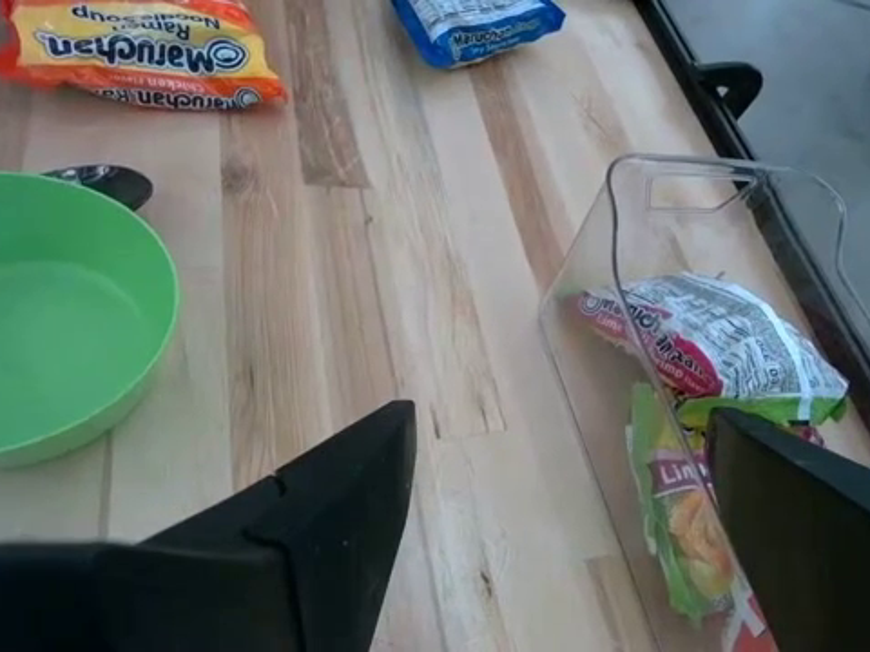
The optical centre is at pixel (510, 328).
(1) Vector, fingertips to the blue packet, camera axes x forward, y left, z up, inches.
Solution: (12.4, 1.7, 9.3)
